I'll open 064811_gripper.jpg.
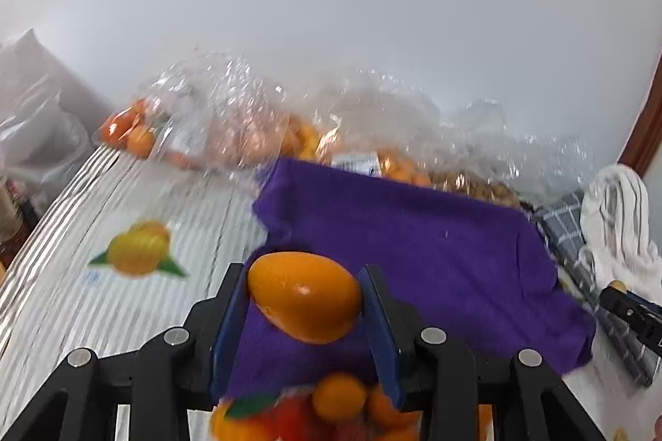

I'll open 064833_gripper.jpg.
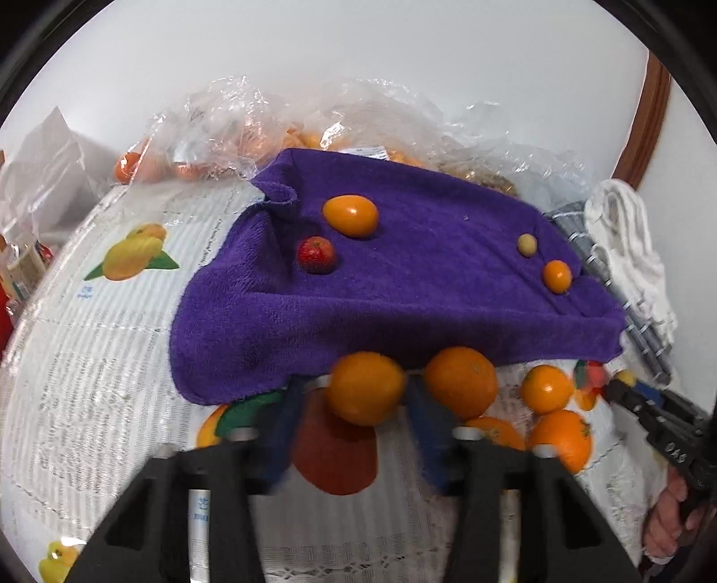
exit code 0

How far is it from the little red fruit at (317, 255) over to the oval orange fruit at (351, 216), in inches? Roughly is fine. ~2 inches.
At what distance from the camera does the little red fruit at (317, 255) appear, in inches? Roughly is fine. ~6 inches.
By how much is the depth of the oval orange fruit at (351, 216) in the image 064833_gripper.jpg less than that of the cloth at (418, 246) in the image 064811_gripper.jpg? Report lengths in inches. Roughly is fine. 6 inches.
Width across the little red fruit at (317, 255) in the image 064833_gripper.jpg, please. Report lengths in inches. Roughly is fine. ~1 inch.
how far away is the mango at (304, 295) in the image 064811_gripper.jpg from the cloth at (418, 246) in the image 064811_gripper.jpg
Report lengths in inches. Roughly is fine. ~10 inches.
